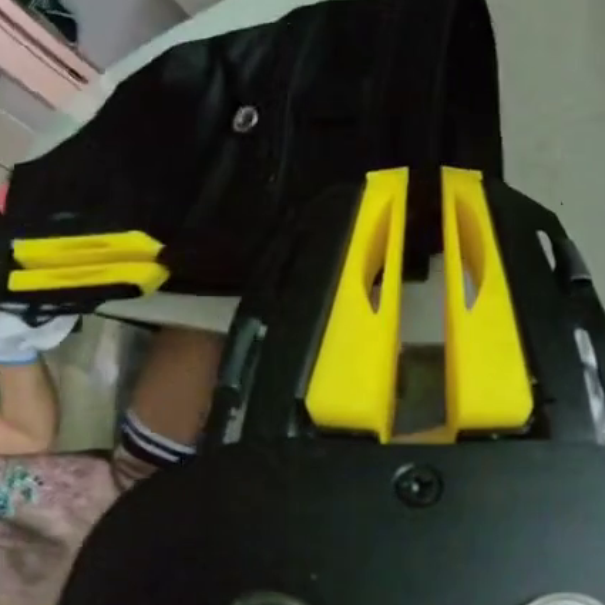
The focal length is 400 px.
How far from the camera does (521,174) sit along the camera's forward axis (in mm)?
189

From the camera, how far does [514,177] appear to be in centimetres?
19.1

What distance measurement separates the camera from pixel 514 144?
0.634 feet

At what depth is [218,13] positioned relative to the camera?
0.472 metres

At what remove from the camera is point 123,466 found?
2.075ft

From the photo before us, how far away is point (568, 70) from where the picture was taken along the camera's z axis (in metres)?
0.177

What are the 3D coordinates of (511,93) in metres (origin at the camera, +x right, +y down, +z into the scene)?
(0.127, -0.126, 0.199)

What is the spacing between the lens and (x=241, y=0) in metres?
0.447

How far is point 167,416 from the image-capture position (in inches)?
23.70

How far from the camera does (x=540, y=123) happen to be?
18.5cm

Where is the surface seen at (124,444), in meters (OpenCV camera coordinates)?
(-0.286, 0.234, 0.628)

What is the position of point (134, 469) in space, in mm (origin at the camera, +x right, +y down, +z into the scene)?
(-272, 269, 621)
